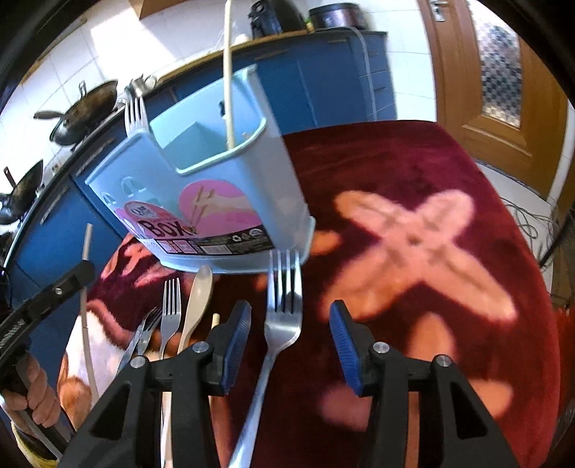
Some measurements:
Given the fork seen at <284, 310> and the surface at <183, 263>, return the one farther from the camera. The surface at <183, 263>
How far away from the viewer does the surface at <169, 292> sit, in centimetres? Roughly 18.2 cm
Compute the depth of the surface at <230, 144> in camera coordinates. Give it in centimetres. Roughly 12.3 cm
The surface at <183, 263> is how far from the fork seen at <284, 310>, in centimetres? Roughly 12.4 cm
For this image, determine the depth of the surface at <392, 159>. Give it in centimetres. Roughly 22.3 cm
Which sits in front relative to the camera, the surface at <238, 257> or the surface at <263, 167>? The surface at <263, 167>
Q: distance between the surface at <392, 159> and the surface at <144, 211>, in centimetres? Roughly 25.8 cm
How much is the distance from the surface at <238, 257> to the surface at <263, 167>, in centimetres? Roughly 7.6 cm
